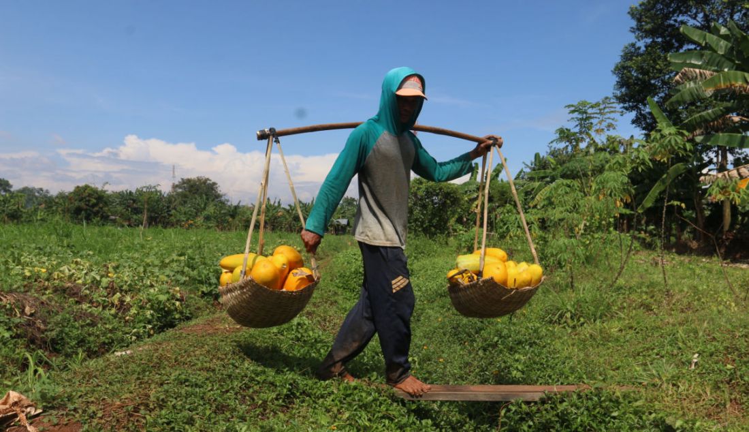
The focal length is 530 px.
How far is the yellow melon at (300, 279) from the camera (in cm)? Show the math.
Endpoints: (282, 289), (314, 278)
Physical size ≈ 21.6 cm
Size in pixels = √((314 − 282)² + (289 − 278)²) = 34 px
Depth = focal length × physical size / size in pixels = 530 × 21.6 / 34 = 336.7 cm
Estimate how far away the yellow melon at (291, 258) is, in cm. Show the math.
Endpoints: (277, 246), (302, 266)
Physical size ≈ 21.2 cm
Size in pixels = √((302 − 277)² + (266 − 246)²) = 32 px
Depth = focal length × physical size / size in pixels = 530 × 21.2 / 32 = 351.1 cm
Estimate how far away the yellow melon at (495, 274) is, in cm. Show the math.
Endpoints: (482, 274), (507, 274)
Physical size ≈ 16.0 cm
Size in pixels = 507 − 482 = 25 px
Depth = focal length × physical size / size in pixels = 530 × 16.0 / 25 = 339.2 cm
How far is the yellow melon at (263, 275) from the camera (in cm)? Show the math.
Endpoints: (267, 258), (267, 287)
Physical size ≈ 17.7 cm
Size in pixels = 287 − 258 = 29 px
Depth = focal length × physical size / size in pixels = 530 × 17.7 / 29 = 323.5 cm
